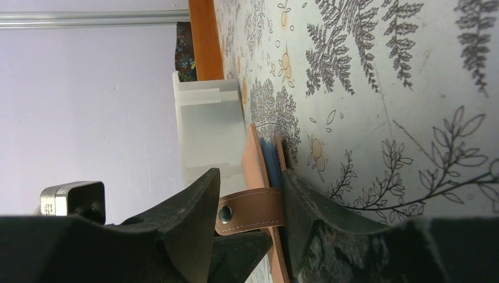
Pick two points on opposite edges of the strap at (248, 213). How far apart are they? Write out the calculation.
Actual size ~ 2.3 cm
Edge pixels: (245, 190), (251, 229)
Size in pixels = sqrt((251 - 245)**2 + (229 - 190)**2) = 39 px
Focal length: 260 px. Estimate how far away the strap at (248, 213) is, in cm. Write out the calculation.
Depth = focal length * actual size / size in pixels = 260 * 2.3 / 39 = 15.3 cm
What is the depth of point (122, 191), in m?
0.678
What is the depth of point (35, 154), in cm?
63.9
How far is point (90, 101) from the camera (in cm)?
67.9
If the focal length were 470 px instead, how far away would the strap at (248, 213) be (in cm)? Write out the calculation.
Depth = focal length * actual size / size in pixels = 470 * 2.3 / 39 = 27.7 cm
